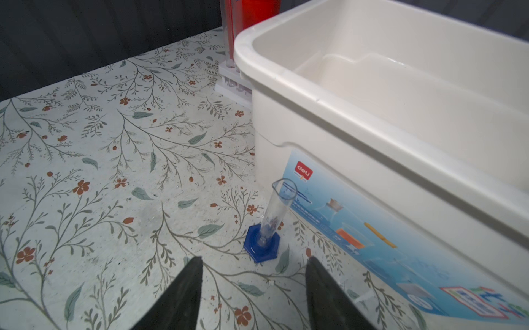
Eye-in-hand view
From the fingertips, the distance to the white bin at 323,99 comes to 9.1 cm.
